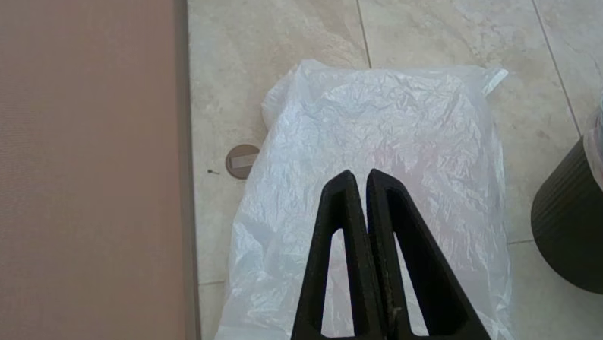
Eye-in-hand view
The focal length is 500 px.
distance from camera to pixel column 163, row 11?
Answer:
The z-distance from the camera to pixel column 163, row 11 is 29.3 inches.
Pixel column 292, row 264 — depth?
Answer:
In this image, the depth of pixel column 292, row 264 is roughly 23.9 inches.
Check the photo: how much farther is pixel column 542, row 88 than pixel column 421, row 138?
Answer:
Taking pixel column 421, row 138 as the reference, pixel column 542, row 88 is farther away by 5.5 inches.
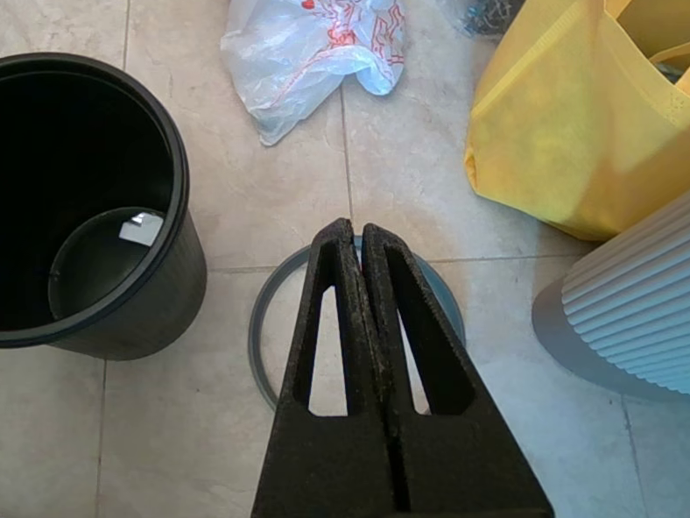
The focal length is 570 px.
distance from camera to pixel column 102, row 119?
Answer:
The z-distance from the camera to pixel column 102, row 119 is 21.6 inches.
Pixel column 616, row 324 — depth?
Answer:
In this image, the depth of pixel column 616, row 324 is roughly 21.3 inches.
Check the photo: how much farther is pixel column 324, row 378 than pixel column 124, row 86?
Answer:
Taking pixel column 124, row 86 as the reference, pixel column 324, row 378 is farther away by 7.6 inches.
